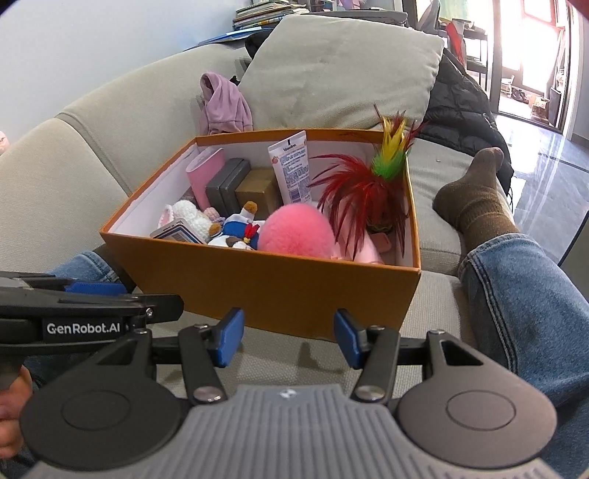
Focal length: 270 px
At which pixel can you see a small doll, and how far away, in inches? Don't guess: give "N/A" if it isn't shown.
236,230, 12.2 inches
How distant is the point at 387,274 from the point at 181,191 (inches)? Leave out the unit.
12.0
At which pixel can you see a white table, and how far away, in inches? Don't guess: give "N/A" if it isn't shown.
N/A
Depth of the point at 257,304 from the viewer (inches)? Leave out the unit.
9.5
Where in the image do you see the red feather toy, and how far from the camera (in inches)? Don't guess: give "N/A" if it isn't shown.
368,188, 11.6 inches
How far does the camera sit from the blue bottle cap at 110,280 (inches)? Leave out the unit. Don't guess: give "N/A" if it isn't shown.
N/A
how far is the point at 473,212 from the orange box at 272,291 in real life
In inches, please. Leave out the unit. Don't guess: give "N/A" if it isn't shown.
12.0
Point to a pink pompom, then give the depth in inches. Don't guess: give "N/A" if it isn't shown.
296,230, 11.6 inches
